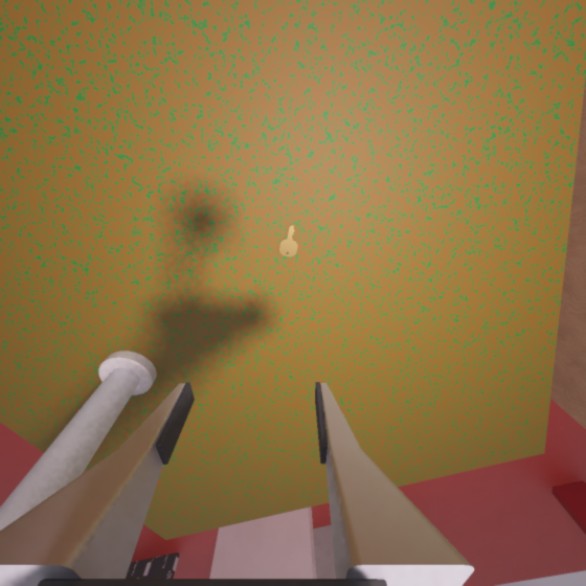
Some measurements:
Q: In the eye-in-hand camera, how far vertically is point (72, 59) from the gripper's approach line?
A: 0.202 m up.
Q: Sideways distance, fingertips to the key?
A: 0.014 m to the right.
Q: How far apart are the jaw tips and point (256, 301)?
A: 0.284 m.
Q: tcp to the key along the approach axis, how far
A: 0.263 m.
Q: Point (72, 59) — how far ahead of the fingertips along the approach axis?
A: 0.262 m.
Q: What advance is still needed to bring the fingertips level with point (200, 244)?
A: 0.263 m.
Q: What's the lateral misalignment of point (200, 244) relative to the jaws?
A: 0.113 m to the left.
